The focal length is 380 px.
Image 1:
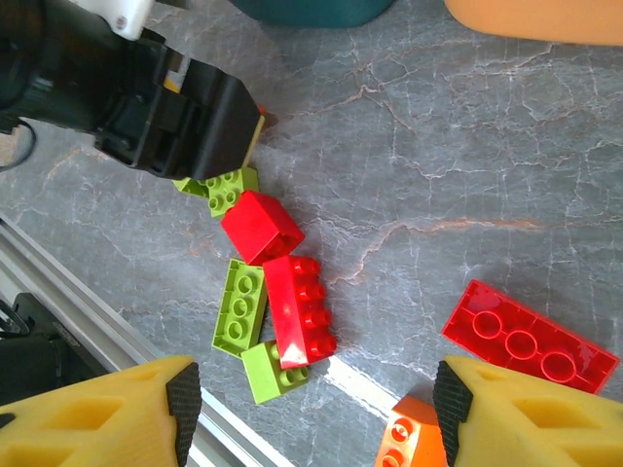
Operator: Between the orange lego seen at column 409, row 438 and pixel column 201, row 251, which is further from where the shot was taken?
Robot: Pixel column 201, row 251 is the more distant one.
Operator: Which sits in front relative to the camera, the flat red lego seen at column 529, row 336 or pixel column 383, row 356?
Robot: The flat red lego seen at column 529, row 336, it seems.
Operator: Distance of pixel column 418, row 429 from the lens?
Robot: Somewhere near 180 mm.
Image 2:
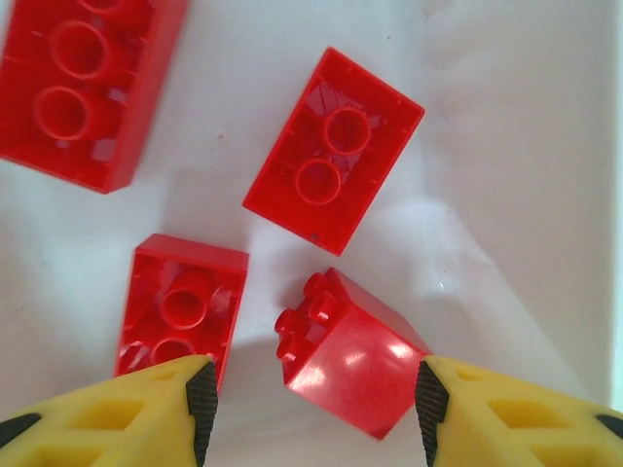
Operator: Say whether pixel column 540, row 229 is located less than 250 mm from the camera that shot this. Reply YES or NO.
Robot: YES
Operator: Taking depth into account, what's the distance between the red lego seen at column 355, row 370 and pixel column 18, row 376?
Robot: Close to 110 mm.
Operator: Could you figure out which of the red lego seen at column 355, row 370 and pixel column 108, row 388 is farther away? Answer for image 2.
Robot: Probably the red lego seen at column 355, row 370.
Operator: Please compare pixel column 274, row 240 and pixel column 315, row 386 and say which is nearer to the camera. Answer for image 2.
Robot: Pixel column 315, row 386 is closer.
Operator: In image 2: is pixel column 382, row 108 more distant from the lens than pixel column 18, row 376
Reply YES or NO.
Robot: NO
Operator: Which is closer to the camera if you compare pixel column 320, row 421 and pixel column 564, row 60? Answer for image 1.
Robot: Pixel column 564, row 60, it seems.
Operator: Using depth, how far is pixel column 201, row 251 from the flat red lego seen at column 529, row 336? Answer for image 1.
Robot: ~230 mm
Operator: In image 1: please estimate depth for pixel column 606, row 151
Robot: It's roughly 181 mm from the lens.
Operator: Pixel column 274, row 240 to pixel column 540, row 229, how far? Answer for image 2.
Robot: Straight line: 81 mm.
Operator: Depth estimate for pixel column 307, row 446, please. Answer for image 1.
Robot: Roughly 237 mm.
